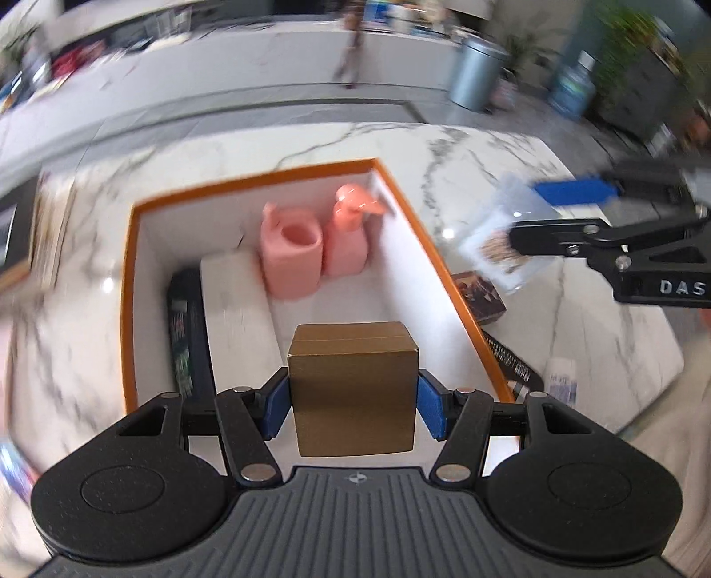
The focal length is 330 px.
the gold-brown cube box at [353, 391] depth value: 0.126 m.
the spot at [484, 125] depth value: 1.430 m.
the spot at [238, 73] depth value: 1.237 m.
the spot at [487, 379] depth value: 0.187 m.
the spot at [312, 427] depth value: 0.130 m.
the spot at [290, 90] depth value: 1.340 m.
